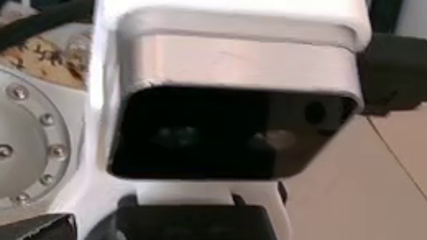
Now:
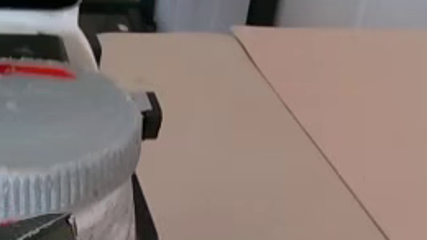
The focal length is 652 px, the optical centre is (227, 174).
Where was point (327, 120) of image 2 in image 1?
out of view
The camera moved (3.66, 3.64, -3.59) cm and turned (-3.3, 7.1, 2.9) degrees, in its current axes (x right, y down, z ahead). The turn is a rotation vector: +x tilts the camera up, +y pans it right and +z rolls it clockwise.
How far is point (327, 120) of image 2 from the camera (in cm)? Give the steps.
In image 1: out of view, so can't triangulate
Depth by eye ≈ 57.0 cm
